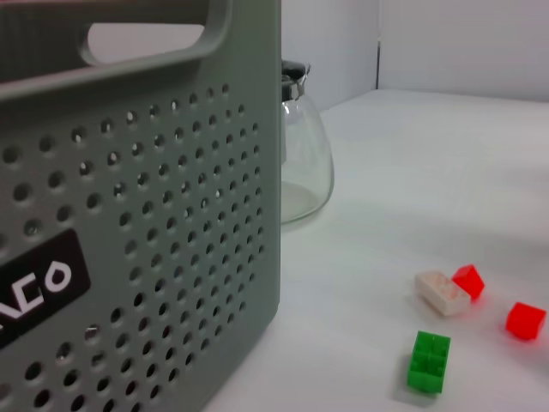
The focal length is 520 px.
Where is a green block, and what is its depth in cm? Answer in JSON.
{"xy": [429, 361], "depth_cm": 24.9}
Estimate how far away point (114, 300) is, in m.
0.17
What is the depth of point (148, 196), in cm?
17.6
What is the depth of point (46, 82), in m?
0.13
